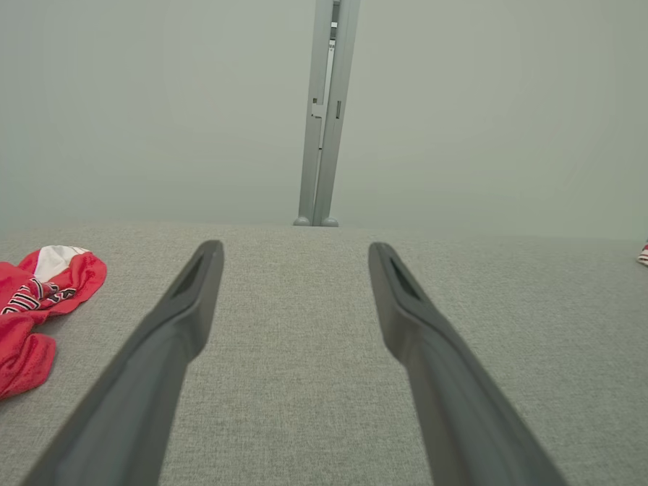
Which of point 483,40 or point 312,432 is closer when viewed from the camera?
point 312,432

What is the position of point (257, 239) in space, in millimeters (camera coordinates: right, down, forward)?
(-85, -6, 444)

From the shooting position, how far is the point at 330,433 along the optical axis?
0.748ft

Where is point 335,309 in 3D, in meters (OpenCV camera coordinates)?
(0.010, 0.061, 0.327)

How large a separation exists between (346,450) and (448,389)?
7.01 inches

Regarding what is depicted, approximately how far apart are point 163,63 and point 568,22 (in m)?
0.802

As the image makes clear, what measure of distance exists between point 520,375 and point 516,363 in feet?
0.042

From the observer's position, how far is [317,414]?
0.237m

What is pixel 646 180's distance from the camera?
3.095 ft

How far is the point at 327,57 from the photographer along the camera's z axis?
678 millimetres

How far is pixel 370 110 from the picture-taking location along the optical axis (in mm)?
740

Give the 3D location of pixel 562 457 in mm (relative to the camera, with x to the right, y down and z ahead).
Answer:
(151, 137, 238)

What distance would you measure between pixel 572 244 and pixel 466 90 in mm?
383

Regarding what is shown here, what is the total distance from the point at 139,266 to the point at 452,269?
34.6 cm

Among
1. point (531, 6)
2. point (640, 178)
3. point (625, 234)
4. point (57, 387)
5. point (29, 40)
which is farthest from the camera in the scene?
point (625, 234)

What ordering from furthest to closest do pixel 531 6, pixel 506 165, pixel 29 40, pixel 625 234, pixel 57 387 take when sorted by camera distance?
pixel 625 234 > pixel 506 165 > pixel 531 6 > pixel 29 40 > pixel 57 387

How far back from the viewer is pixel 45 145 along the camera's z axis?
0.647 m

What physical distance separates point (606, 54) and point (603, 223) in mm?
431

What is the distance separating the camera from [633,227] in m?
1.013

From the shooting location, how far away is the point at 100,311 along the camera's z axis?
0.290 m

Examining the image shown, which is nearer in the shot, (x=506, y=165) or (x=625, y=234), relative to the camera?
(x=506, y=165)

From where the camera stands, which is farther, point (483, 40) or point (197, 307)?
point (483, 40)

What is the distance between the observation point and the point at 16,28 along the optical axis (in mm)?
545
